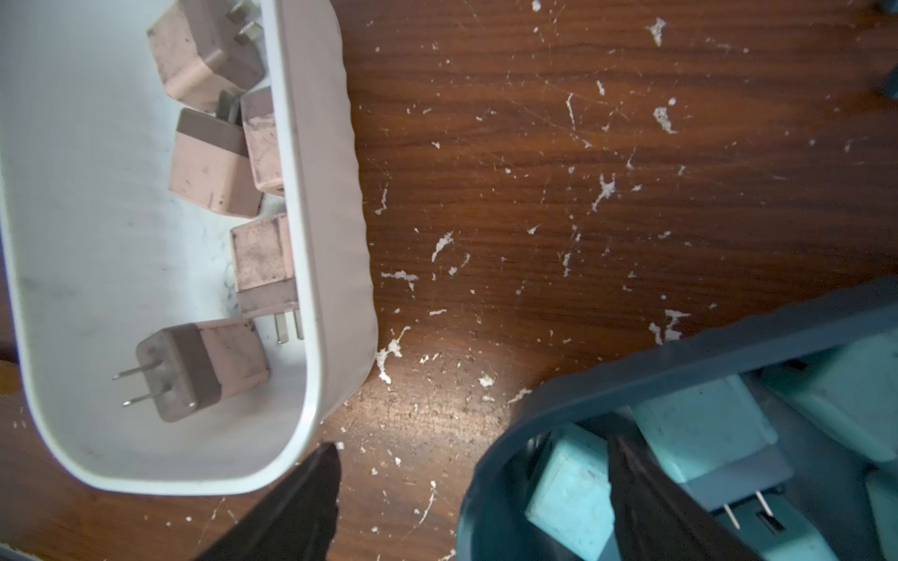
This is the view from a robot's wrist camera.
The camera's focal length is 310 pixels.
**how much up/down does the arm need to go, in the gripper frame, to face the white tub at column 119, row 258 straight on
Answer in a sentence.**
To line the gripper up with the white tub at column 119, row 258 in its own frame, it must move 1.8 centimeters up.

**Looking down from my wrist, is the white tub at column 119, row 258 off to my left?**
Yes

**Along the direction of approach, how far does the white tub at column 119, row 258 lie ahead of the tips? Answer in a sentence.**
Along the gripper's pointing direction, the white tub at column 119, row 258 lies ahead of the fingertips by 10.5 centimeters.

